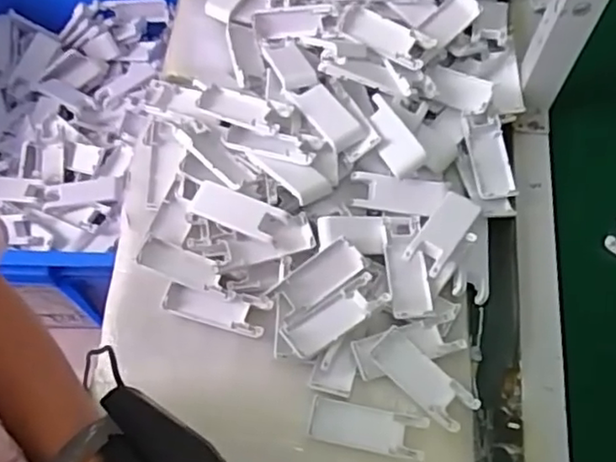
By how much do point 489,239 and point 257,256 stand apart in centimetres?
23.9

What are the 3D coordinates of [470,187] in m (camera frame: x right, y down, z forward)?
(0.168, -0.044, 0.661)

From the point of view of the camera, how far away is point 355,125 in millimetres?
665

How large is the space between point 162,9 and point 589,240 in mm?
710

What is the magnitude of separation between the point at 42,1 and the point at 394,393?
81.3 centimetres

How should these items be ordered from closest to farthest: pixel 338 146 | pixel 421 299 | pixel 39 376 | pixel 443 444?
pixel 39 376
pixel 443 444
pixel 421 299
pixel 338 146

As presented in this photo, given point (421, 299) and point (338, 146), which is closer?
point (421, 299)

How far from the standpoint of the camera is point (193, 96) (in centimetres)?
71.0

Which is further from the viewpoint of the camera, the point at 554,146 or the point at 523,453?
the point at 554,146

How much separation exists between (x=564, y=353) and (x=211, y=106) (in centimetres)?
44.4

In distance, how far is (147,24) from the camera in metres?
1.008

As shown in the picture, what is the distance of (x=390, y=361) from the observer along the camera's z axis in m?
0.574

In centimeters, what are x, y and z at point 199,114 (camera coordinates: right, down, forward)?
(-11.7, -12.4, 68.7)

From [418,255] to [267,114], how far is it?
0.215 m

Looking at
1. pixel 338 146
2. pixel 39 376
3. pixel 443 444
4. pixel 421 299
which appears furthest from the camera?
pixel 338 146

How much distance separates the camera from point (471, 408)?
0.558 meters

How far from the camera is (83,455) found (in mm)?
332

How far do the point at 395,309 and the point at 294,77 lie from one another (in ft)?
0.888

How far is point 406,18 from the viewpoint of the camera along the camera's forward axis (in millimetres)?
729

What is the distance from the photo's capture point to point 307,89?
0.682 meters

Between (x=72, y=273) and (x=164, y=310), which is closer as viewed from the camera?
(x=164, y=310)

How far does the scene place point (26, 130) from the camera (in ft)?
2.948

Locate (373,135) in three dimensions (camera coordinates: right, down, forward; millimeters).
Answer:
(66, -96, 656)
